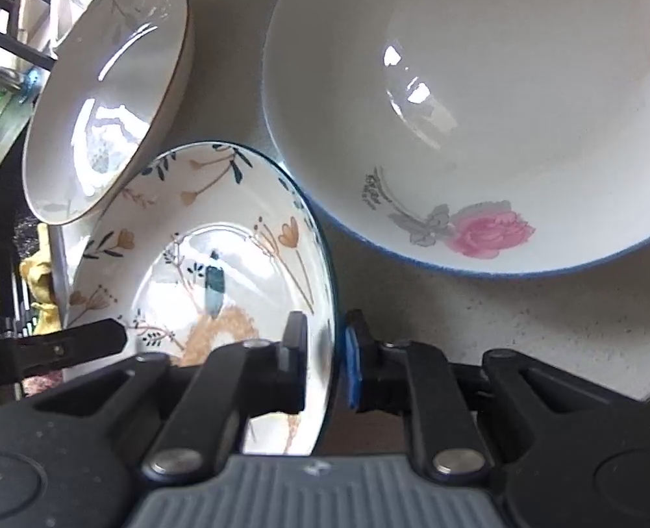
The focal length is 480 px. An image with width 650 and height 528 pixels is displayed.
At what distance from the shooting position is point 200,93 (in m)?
0.270

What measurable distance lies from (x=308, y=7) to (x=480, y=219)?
12.7 cm

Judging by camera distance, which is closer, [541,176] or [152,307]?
[541,176]

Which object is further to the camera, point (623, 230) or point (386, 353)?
point (623, 230)

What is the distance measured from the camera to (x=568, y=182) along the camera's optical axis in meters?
0.154

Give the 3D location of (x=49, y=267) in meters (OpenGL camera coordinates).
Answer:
(-0.223, -0.009, -0.345)

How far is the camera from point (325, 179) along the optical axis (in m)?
0.185

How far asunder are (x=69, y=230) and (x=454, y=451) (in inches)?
13.47

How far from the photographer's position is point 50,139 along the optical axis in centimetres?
32.5

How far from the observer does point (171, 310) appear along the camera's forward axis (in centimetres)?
21.9

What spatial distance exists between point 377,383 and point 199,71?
0.802 feet

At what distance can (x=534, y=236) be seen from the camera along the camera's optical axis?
0.153 m

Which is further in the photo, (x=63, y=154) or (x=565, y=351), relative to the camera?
(x=63, y=154)

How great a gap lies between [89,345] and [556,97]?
24.0cm

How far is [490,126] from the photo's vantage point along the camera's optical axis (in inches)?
6.83

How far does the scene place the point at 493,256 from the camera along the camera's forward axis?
0.501ft

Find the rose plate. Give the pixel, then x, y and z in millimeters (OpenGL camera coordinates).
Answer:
(513, 45), at (79, 88, -172)

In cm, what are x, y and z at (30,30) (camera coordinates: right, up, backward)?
(-37.0, 28.0, -46.4)
